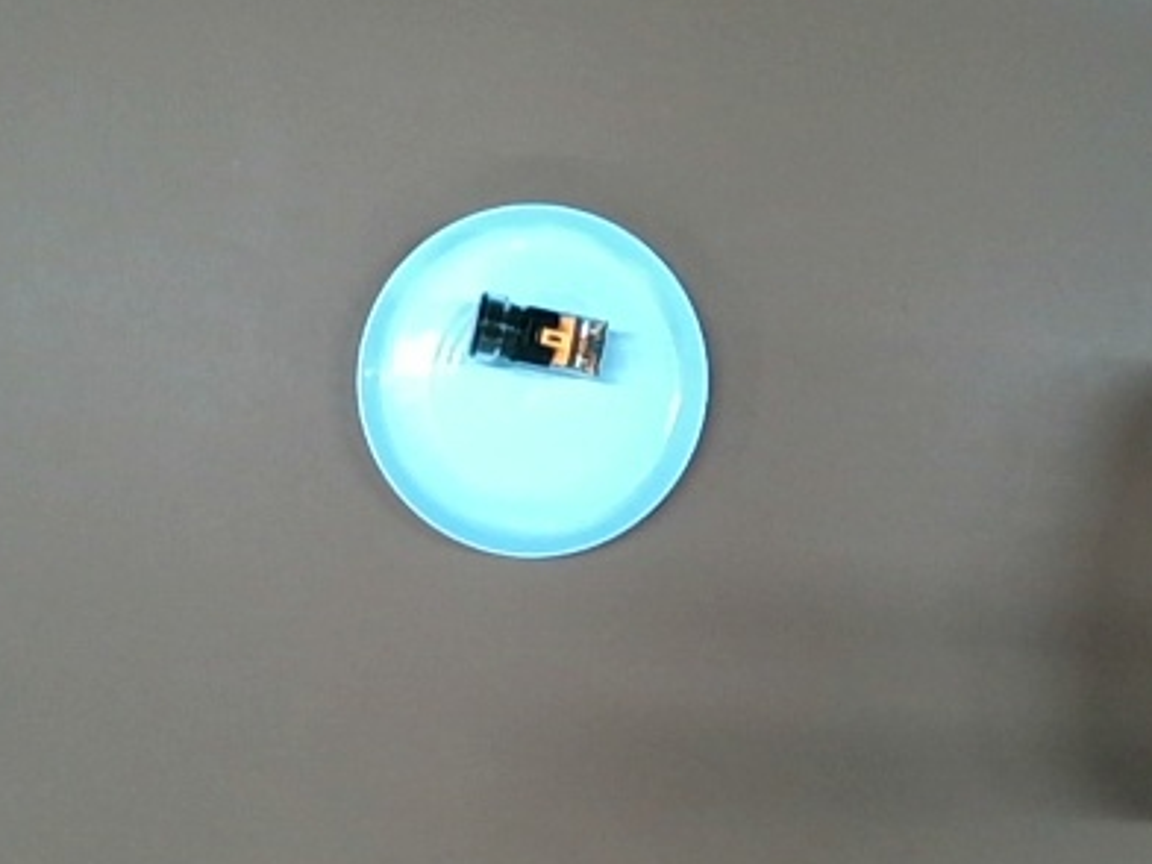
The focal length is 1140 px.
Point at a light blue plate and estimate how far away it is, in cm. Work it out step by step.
Location: (518, 459)
Edges: (533, 204), (533, 556)
Size in pixels = 556 - 204 = 352 px
Physical size ≈ 18.7 cm
Distance = focal length * physical size / size in pixels = 1140 * 18.7 / 352 = 60.6 cm
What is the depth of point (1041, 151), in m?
0.614
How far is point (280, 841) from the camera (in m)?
0.639
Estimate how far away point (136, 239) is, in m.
0.613
